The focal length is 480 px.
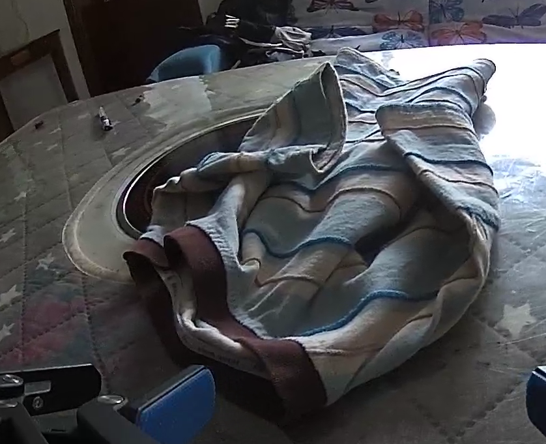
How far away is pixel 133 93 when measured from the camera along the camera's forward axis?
2.573ft

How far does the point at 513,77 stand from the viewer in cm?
47.8

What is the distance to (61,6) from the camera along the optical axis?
2524 mm

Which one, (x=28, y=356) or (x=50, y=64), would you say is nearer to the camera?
(x=28, y=356)

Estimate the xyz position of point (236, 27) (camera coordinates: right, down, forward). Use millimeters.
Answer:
(-163, -737, 1753)

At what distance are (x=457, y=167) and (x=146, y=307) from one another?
20.4 cm

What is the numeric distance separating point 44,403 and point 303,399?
0.335ft

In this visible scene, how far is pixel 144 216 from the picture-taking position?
39.9 cm

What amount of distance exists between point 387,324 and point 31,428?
15.8 centimetres

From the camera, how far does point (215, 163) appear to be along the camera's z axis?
33.6 centimetres

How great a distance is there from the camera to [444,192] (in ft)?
0.78

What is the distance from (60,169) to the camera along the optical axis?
1.813 feet

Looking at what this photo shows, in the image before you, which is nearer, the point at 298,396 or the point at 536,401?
the point at 536,401

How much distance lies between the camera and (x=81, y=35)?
2.65m

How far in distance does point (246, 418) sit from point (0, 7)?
11.112ft

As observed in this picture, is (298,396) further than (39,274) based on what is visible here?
No

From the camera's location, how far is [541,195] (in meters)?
0.28

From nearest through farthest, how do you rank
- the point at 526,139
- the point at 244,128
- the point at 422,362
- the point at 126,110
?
the point at 422,362
the point at 526,139
the point at 244,128
the point at 126,110

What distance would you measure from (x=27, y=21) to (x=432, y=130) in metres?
3.13

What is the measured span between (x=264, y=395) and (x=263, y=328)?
0.04 metres

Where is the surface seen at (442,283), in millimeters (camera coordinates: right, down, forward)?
(81, 30, 222)

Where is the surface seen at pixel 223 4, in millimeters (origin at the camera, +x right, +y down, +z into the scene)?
(-269, -1014, 2122)

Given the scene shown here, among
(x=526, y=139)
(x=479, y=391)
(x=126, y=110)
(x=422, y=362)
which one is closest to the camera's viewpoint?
(x=479, y=391)
